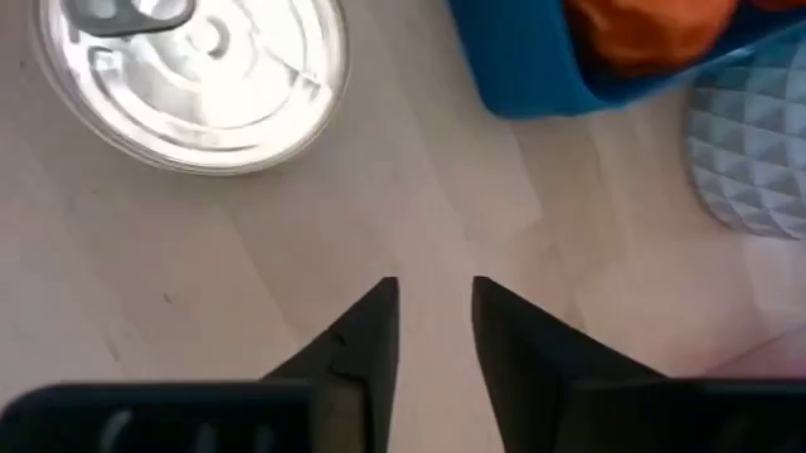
In this picture, the can at (208, 95) is left of the gripper or right?
A: left B: right
A: left

How far ahead, along the approach direction, is the can at (208, 95) from the gripper fingers?
A: 2.8 inches B: 0.6 inches C: 1.3 inches D: 6.0 inches
A: 2.8 inches

Would you say the end effector should go up or down, in its camera view, to point directly at the can at (208, 95)?
A: down B: up
B: up

